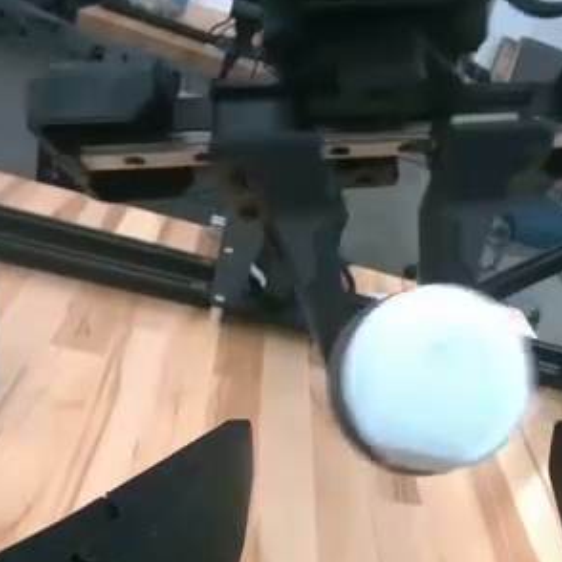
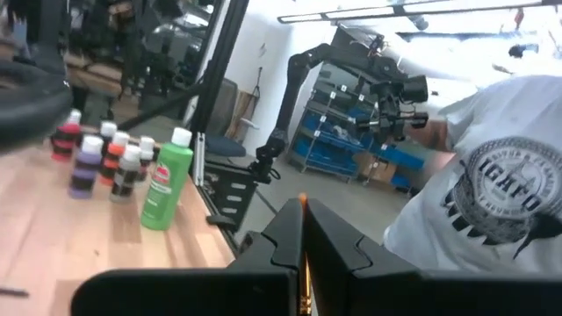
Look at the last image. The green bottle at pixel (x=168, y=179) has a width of 0.047 m.
